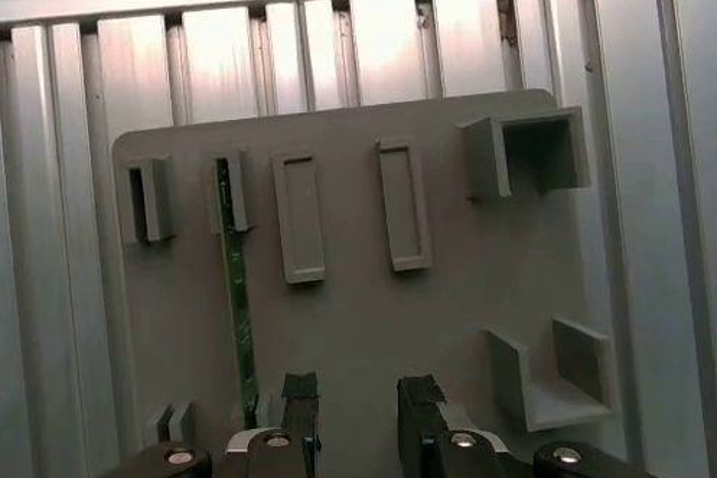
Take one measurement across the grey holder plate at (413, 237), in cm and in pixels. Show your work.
Real size ~ 20.8 cm
Opposite edges: (133, 337), (582, 290)
Size in pixels = sqrt((582 - 133)**2 + (337 - 290)**2) = 451 px
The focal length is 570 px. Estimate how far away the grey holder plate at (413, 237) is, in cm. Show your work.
Distance from the camera = focal length * real size / size in pixels = 570 * 20.8 / 451 = 26.3 cm
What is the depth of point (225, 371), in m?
0.258
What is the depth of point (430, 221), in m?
0.262
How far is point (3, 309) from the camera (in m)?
0.261
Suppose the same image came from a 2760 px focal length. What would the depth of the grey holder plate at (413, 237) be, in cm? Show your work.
Distance from the camera = focal length * real size / size in pixels = 2760 * 20.8 / 451 = 127.3 cm
